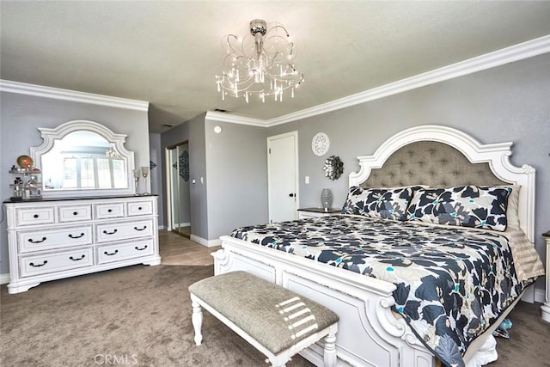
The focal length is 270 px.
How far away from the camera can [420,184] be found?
10.3 ft

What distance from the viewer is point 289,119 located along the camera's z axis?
4902mm

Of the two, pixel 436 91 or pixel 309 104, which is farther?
pixel 309 104

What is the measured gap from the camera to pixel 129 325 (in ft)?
7.09

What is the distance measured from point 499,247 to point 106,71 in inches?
152

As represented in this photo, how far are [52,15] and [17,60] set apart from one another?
1.11 m

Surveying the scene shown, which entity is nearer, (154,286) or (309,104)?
(154,286)

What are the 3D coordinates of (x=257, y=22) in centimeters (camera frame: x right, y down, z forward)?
(-13, -118, 199)

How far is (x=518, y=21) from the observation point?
2092 mm

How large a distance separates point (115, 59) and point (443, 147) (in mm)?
3469

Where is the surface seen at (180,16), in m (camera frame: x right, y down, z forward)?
(-0.68, -1.19, 1.94)

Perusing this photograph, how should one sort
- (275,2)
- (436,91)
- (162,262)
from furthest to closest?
(162,262), (436,91), (275,2)

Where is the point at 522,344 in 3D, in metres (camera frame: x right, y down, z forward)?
(1.68, 1.09, 1.84)

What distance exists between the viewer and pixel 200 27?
6.79 ft

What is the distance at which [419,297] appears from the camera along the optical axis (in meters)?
1.22

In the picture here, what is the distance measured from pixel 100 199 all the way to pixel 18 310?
1.31 m

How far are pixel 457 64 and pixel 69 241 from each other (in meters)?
4.71

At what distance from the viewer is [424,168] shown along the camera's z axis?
309cm

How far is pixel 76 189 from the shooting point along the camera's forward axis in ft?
11.8

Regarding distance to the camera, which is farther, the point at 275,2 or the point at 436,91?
the point at 436,91

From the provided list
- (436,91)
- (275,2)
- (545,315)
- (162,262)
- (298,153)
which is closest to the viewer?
(275,2)

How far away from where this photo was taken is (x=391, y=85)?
338cm

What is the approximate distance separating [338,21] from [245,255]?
1.95 metres
